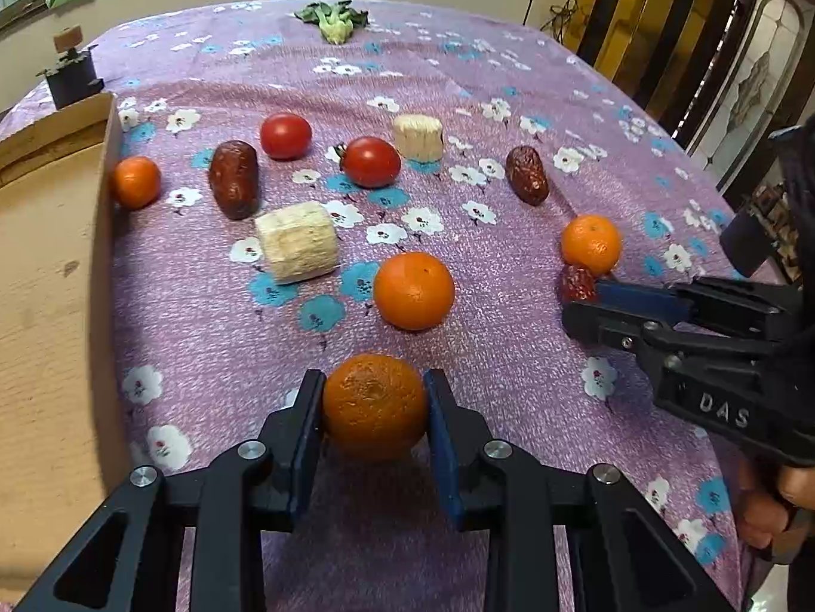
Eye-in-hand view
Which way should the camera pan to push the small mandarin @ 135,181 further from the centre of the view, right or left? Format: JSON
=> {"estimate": "right"}
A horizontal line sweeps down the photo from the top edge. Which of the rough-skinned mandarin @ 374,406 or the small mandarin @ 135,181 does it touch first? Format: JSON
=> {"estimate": "the small mandarin"}
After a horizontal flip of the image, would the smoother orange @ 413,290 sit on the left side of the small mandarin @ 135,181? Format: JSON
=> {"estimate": "yes"}
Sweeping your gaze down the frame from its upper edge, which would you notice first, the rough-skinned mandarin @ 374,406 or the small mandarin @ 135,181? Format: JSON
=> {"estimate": "the small mandarin"}
